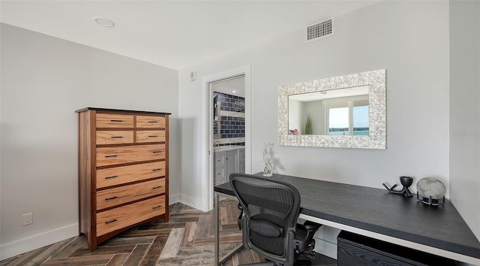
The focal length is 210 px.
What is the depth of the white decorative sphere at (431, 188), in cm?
135.2
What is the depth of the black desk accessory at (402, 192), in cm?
150.6
